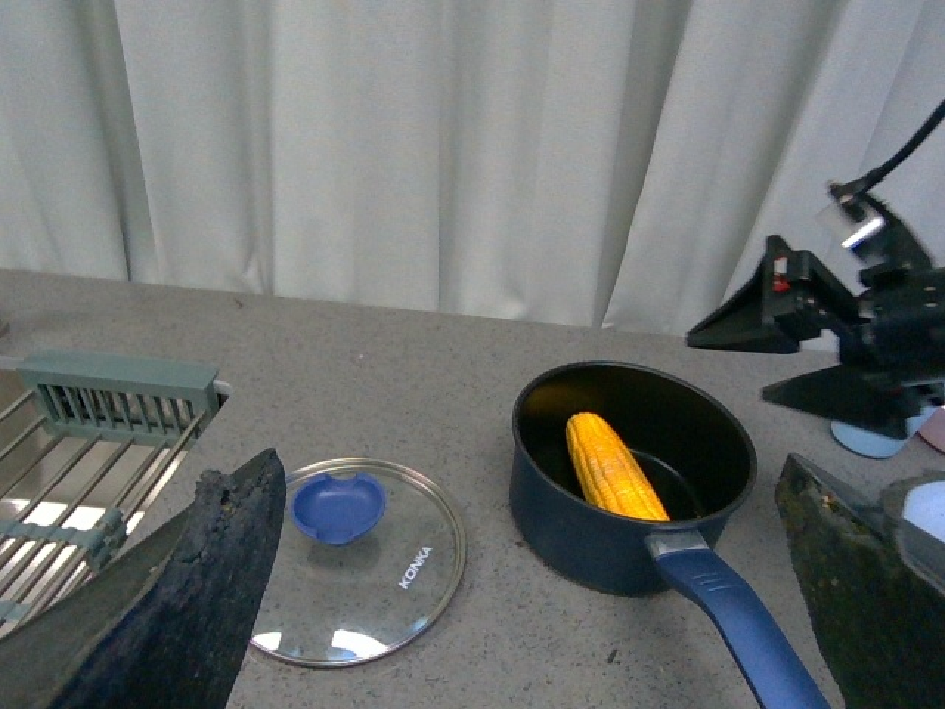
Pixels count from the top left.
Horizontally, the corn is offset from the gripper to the right.
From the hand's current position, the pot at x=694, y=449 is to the right.
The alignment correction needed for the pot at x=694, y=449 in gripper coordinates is 169 mm to the right and 230 mm down.
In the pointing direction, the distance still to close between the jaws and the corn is 238 mm.
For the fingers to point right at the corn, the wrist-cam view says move down.
